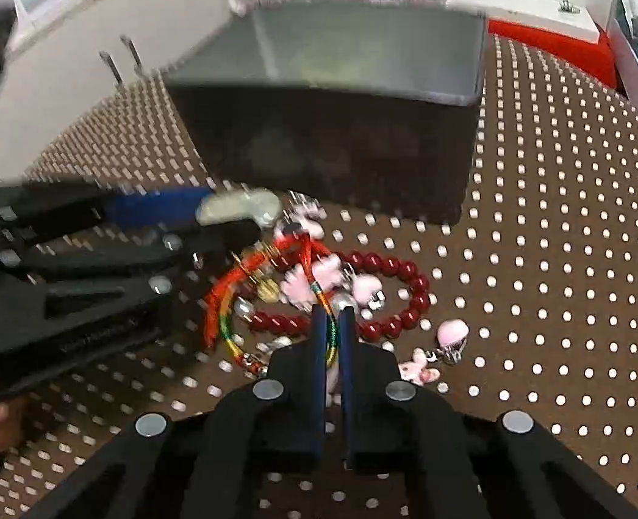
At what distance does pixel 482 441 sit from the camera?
6.7 centimetres

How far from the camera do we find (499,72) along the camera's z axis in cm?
22.5

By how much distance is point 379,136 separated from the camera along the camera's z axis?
13.6 centimetres

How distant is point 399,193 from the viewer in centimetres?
15.9

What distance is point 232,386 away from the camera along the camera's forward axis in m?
0.142

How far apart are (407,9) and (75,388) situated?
257 millimetres

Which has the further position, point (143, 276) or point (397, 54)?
point (397, 54)

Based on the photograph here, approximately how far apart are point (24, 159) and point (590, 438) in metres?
0.872

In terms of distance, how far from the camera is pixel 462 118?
0.116 m

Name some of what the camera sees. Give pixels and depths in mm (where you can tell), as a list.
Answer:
- loose pink charms [443,344]: 130 mm
- tangled bracelets [330,290]
- red bead bracelet [391,295]

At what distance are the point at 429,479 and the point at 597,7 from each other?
173.5 centimetres

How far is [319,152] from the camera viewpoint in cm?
15.6

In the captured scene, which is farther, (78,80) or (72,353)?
(78,80)

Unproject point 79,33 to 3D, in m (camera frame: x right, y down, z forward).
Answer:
(-0.509, -0.454, 0.562)

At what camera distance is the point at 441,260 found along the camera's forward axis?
15.7cm

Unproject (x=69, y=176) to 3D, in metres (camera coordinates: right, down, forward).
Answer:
(-0.195, -0.060, 0.243)

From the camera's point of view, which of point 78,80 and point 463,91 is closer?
point 463,91

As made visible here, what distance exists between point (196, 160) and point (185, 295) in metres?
0.096
